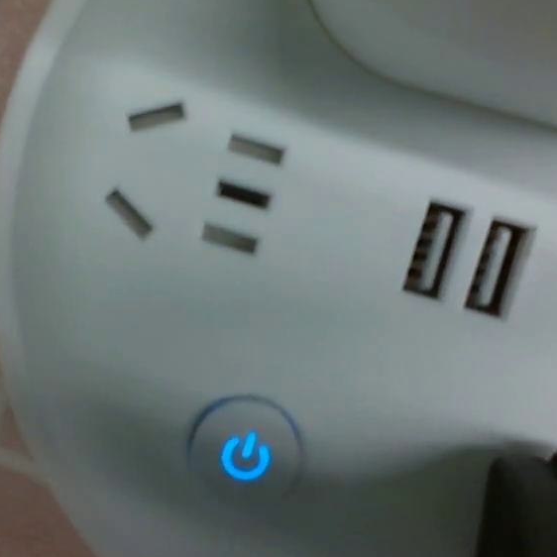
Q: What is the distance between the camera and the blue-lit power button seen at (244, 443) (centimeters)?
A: 12.4
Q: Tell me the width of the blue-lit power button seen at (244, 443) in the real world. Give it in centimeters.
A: 1.5
